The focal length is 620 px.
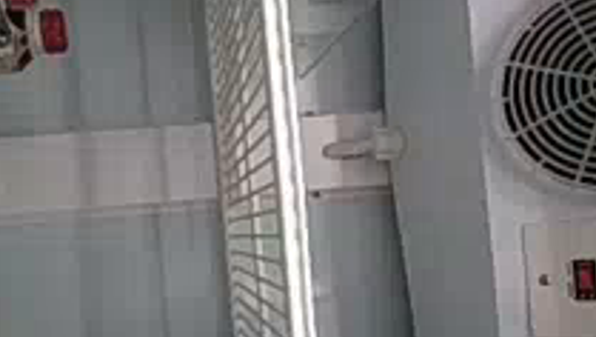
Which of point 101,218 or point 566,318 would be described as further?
point 101,218

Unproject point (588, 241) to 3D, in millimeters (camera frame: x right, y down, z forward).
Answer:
(225, 58, 504)

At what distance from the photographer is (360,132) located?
2.341ft

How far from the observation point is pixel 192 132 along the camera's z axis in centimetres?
67.7

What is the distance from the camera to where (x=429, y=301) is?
65.1cm

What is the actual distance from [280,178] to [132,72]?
395 millimetres

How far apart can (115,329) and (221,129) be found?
249 mm

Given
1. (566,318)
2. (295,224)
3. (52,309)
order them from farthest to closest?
1. (52,309)
2. (566,318)
3. (295,224)

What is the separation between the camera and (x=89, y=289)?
655mm

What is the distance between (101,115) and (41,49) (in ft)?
0.51

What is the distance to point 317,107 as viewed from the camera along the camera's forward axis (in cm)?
72.3

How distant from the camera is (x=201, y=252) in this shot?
0.69m

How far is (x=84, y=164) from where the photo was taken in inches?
25.61

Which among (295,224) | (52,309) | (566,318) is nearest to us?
(295,224)

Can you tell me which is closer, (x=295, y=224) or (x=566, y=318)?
(x=295, y=224)

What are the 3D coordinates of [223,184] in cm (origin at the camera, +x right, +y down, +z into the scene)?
(-8.2, 1.8, 67.0)

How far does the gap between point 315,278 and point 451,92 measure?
0.847 feet

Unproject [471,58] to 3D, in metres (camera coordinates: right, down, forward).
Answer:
(0.144, -0.091, 0.550)

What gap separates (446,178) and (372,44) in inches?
8.39

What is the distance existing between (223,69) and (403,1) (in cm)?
20.1

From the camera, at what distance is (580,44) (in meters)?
0.50

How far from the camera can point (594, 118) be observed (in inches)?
19.52

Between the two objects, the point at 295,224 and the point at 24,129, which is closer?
the point at 295,224
